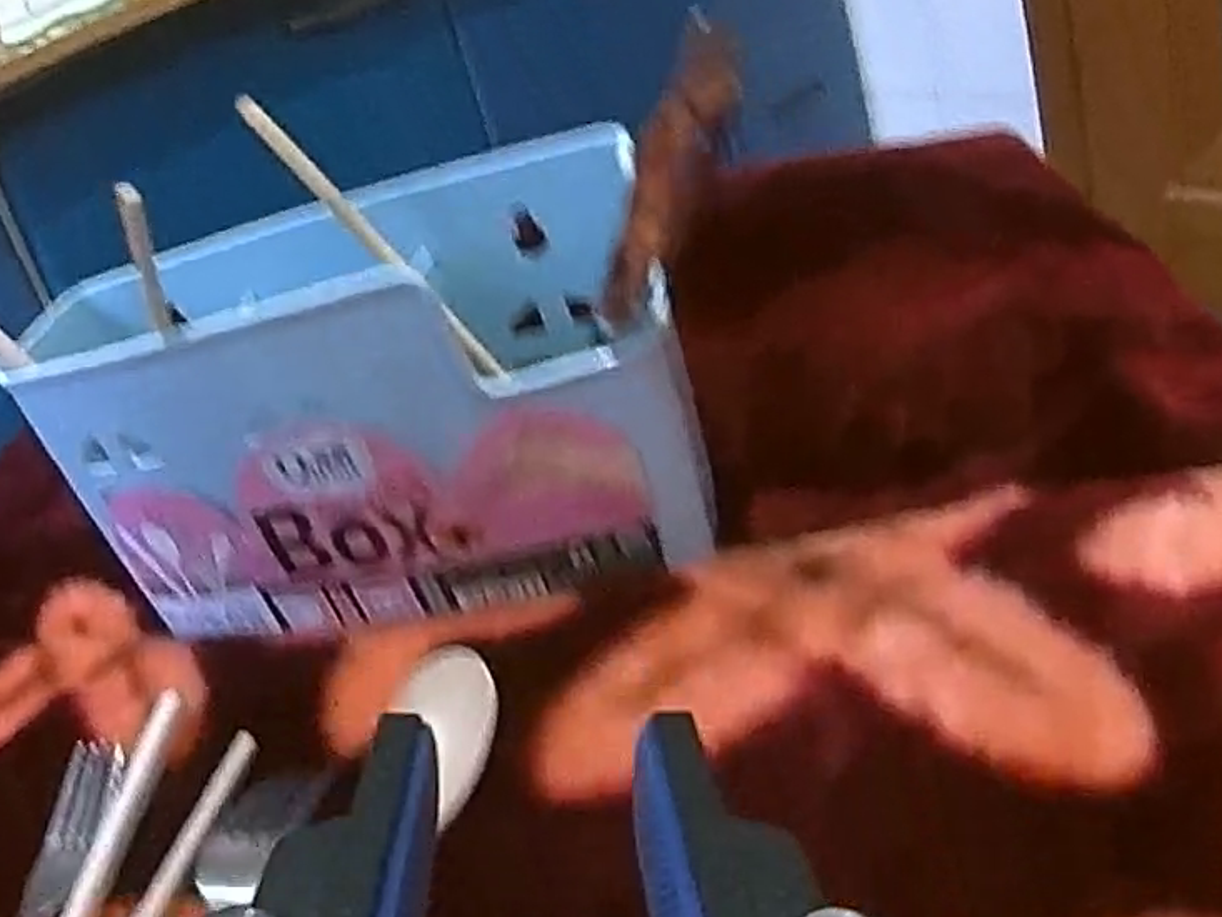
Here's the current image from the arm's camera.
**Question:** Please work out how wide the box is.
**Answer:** 12.7 centimetres

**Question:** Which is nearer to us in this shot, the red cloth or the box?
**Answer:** the red cloth

